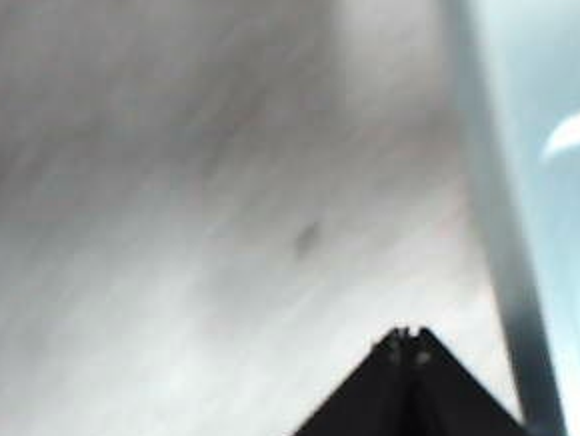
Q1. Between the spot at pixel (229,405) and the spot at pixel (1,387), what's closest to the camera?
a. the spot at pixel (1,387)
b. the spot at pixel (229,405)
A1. a

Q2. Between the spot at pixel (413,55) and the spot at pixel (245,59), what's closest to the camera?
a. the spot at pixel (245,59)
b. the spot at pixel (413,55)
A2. a

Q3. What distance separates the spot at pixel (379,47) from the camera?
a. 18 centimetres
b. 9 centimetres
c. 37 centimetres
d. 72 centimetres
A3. a

